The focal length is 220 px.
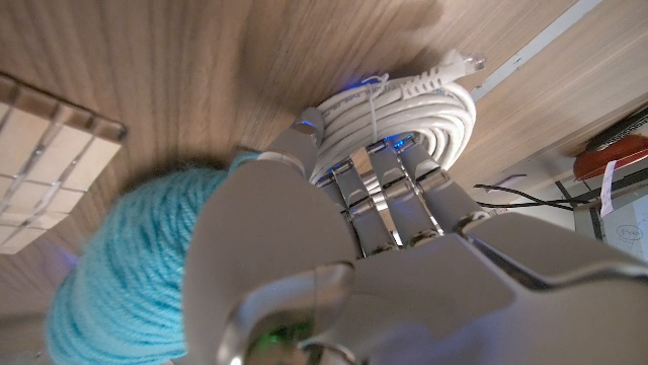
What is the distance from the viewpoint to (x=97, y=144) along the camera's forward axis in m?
0.106

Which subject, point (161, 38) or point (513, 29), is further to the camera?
point (513, 29)

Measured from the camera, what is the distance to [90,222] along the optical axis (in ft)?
0.580

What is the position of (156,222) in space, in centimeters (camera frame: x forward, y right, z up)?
(11.2, -8.4, -1.3)

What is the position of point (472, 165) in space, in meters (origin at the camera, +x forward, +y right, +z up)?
(0.322, 0.211, 0.037)

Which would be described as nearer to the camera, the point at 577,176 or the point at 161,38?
the point at 161,38

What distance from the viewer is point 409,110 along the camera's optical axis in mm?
121

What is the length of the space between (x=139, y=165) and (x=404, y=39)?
0.563 ft

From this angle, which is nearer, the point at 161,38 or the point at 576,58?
the point at 161,38

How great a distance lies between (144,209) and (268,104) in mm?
83

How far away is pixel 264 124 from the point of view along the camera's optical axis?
0.141 meters

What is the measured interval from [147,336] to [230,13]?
14.9 centimetres

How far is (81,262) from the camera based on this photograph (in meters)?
0.125

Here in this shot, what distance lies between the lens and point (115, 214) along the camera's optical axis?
12.1 cm

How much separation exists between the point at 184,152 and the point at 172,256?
0.064 metres

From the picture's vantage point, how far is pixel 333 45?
0.364ft

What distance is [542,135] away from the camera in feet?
0.968
